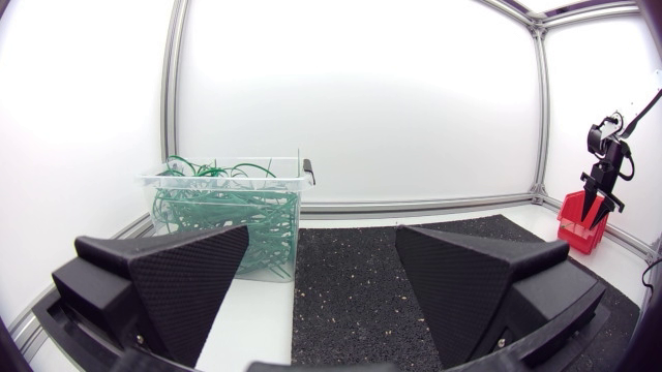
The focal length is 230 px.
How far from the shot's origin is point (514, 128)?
0.64 meters

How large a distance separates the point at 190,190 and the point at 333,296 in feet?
0.81

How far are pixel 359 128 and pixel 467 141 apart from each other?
0.36 meters

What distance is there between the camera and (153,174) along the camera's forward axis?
1.115 ft

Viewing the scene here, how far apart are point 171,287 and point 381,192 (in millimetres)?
636

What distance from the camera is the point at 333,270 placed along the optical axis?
1.182 ft

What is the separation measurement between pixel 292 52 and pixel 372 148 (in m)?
0.34

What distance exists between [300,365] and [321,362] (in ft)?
0.07

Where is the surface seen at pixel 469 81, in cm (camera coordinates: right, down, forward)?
(47.0, -28.0, 60.1)

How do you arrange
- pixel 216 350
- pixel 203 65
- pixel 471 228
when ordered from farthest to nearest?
1. pixel 203 65
2. pixel 471 228
3. pixel 216 350

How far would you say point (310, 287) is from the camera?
1.029 ft

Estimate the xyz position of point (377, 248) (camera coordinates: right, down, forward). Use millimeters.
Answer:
(109, 155, 431)

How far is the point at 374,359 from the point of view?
0.18 meters

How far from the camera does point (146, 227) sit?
0.42 metres

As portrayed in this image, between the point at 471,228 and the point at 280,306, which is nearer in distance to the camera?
the point at 280,306

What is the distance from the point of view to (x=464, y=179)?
664 mm

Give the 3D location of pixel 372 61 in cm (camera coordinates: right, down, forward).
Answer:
(13.9, -29.1, 57.8)

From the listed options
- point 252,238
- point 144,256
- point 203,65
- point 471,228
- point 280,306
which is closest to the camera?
point 144,256

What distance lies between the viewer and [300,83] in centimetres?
57.9

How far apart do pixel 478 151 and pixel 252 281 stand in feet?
2.43

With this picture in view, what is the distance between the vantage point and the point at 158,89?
49.7 centimetres

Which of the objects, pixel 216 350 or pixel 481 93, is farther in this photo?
pixel 481 93

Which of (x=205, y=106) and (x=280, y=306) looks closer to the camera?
(x=280, y=306)
